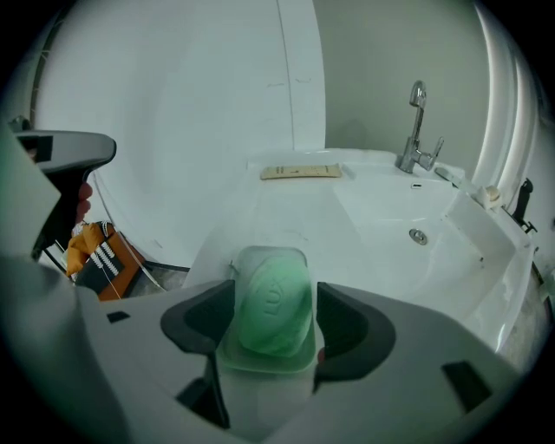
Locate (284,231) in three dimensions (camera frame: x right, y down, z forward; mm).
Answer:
(11, 17, 188)

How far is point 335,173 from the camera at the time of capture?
0.998 feet

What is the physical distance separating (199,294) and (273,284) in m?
0.045

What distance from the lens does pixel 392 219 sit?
319 mm

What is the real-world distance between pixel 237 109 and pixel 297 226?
35.8 centimetres

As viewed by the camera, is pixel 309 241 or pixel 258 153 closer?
pixel 309 241

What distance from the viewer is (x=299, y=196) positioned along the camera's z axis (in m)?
0.266

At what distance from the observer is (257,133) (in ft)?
1.094

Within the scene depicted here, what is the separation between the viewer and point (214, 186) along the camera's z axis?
1.467ft

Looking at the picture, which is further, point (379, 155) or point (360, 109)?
point (360, 109)

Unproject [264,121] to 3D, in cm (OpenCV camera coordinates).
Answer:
(-3.4, -27.3, 31.2)

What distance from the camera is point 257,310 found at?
73 millimetres

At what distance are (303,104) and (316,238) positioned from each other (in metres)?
0.347

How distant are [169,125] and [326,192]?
1.728 ft

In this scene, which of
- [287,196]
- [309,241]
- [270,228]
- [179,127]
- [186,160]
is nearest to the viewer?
[309,241]

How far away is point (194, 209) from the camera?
0.518 metres

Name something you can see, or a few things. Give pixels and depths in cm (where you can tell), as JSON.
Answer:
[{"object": "white counter", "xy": [285, 209], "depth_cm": 23.5}, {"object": "translucent dish", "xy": [264, 360]}]

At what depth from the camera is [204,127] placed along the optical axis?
318 mm
